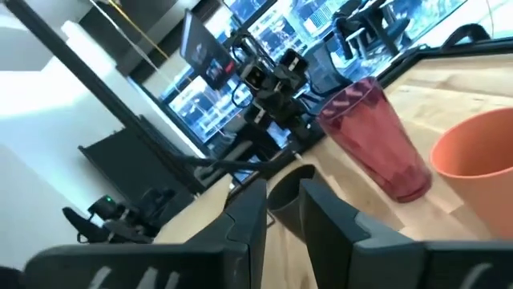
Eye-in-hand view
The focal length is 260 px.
- To pan the camera from the orange cup at (x=479, y=164) toward the black cup at (x=290, y=191), which way should it turn, right or left?
= left
- Rotate the picture so its left edge becomes the top. Is the black cup at (x=290, y=191) now above or below the orange cup at (x=479, y=164)?
= above
- For a time-of-flight sensor at the lens, would the orange cup at (x=479, y=164) or the black cup at (x=290, y=191) return its echo earlier? Answer the orange cup at (x=479, y=164) or the black cup at (x=290, y=191).
= the orange cup
